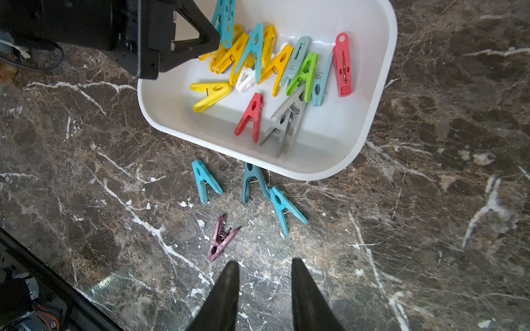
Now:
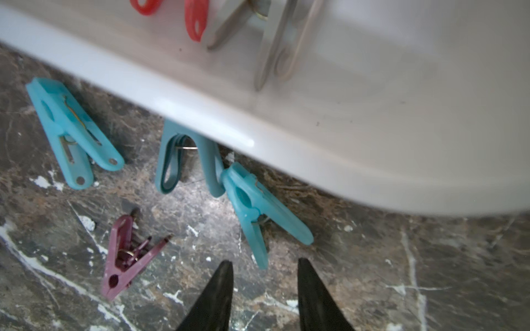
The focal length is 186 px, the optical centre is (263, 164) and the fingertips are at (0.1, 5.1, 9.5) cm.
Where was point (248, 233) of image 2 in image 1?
[280, 219]
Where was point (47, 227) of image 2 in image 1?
[181, 227]
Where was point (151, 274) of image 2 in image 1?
[229, 250]
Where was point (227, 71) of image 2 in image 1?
[266, 152]
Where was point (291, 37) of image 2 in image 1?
[288, 138]
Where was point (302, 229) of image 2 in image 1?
[303, 217]
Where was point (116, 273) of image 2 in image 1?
[216, 245]
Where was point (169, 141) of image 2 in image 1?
[247, 179]
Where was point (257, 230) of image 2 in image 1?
[283, 218]
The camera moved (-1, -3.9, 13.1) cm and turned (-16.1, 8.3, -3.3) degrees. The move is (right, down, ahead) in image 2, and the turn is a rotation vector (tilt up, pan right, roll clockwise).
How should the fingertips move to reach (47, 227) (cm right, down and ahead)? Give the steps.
In image 1: (181, 227)
Lens distortion: small
With the camera's turn undone = (181, 227) rotated by (16.1, -8.3, 3.3) degrees = (149, 169)
Disparity in x = 149 - 47 = 102 px
Pixels from centre = 149 - 263 = -114 px
Depth = (focal length × move right - pixels from centre × move ahead) / disparity = (186 × (-1) - (-114) × 13.1) / 102 = (-186 - (-1493.4)) / 102 = 1307.4 / 102 = 12.8 cm
Right of the camera ≈ -15.0 cm
Down from the camera ≈ 4.0 cm
Offset = (right, down, depth) - fingertips = (-15.0, 4.0, 12.8) - (0.1, 5.1, 9.5) = (-15.1, -1.1, 3.3) cm
Between the fingers? no
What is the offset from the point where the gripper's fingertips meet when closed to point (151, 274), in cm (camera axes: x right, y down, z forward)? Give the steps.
In image 1: (229, 250)
Lens distortion: small
With the camera's turn undone = (229, 250) rotated by (16.1, -8.3, 3.3) degrees = (201, 192)
Disparity in y = 192 - 274 = -82 px
Pixels from centre = 192 - 164 = 28 px
Depth = (focal length × move down - pixels from centre × move ahead) / disparity = (186 × (-3.9) - 28 × 13.1) / (-82) = (-725.4 - 366.8) / (-82) = -1092.2 / (-82) = 13.3 cm
Right of the camera ≈ -8.0 cm
Down from the camera ≈ 7.4 cm
Offset = (right, down, depth) - fingertips = (-8.0, 7.4, 13.3) - (0.1, 5.1, 9.5) = (-8.1, 2.3, 3.8) cm
Between the fingers? no
